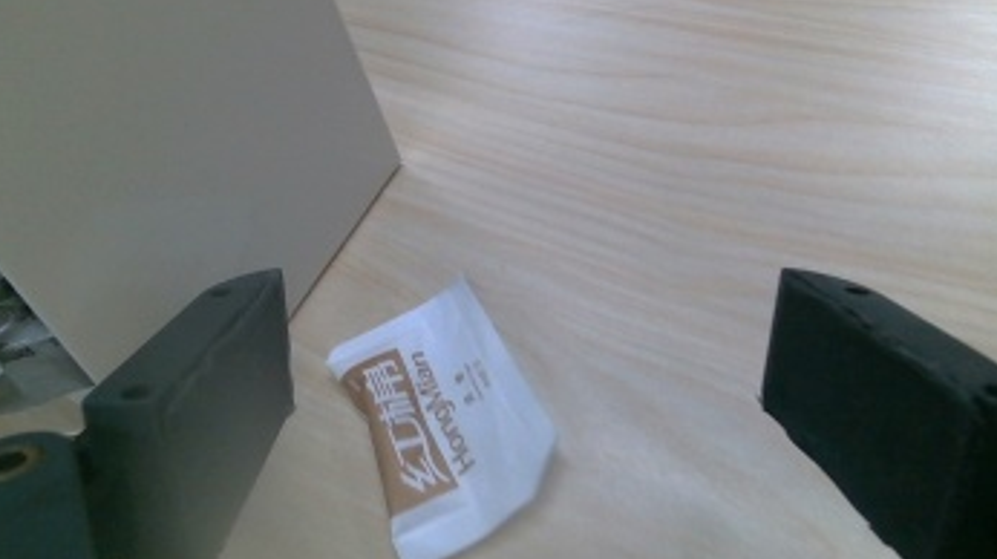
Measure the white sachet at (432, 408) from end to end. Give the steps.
True size ≈ 6.8 cm
Edge pixels: (387, 322), (495, 528)
Size in pixels = √((495 − 387)² + (528 − 322)²) = 233 px
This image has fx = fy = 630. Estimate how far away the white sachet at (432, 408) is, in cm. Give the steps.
Depth = focal length × true size / size in pixels = 630 × 6.8 / 233 = 18.4 cm
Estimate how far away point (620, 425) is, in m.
0.166
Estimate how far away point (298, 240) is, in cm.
19.6
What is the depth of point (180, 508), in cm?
6.8
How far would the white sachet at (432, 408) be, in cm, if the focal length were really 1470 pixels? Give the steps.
Depth = focal length × true size / size in pixels = 1470 × 6.8 / 233 = 42.9 cm
